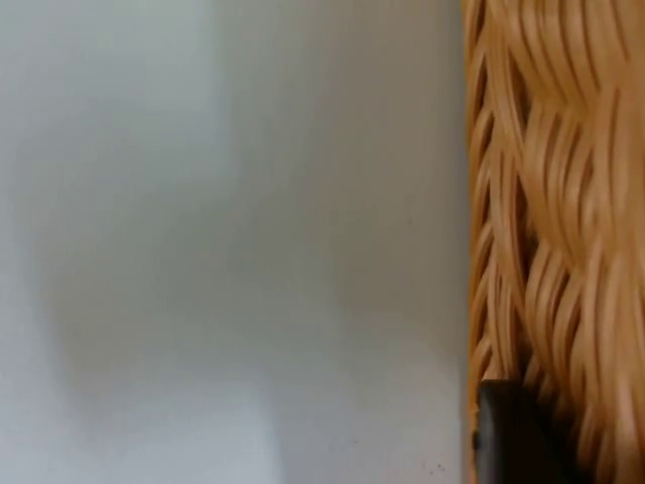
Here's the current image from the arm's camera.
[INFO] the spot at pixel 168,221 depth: 4 in
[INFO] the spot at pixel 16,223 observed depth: 4 in
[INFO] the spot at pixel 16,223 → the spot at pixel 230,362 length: 2 in
